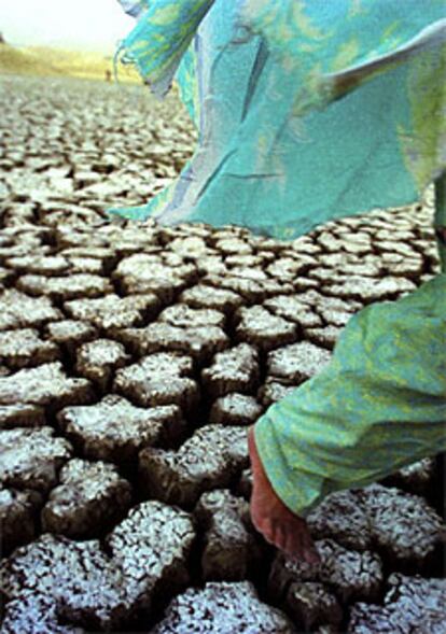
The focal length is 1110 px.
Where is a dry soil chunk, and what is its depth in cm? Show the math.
Pixel: (223, 613)
Endpoints: (167, 611), (287, 617)
Apparent span = sqrt((287 - 167)^2 + (617 - 611)^2) = 120 px
True span: about 18.0 cm
Distance from the camera = focal length * true span / apparent span = 1110 * 18.0 / 120 = 166.5 cm
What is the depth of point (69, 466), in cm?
193.5
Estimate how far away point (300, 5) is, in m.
1.488
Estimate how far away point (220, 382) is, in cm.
225.7
